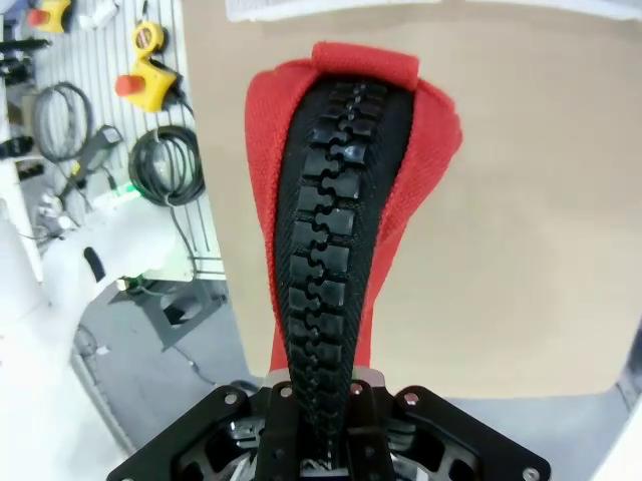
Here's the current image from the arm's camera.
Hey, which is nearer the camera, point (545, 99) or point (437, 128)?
Point (437, 128).
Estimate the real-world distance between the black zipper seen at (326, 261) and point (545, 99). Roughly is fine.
36 cm.
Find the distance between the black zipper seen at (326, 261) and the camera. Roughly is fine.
7 cm.
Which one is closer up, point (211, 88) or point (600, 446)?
Point (211, 88).
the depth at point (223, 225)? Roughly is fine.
48 cm.
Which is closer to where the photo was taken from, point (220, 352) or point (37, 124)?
Point (37, 124).
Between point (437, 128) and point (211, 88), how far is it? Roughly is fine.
40 cm.
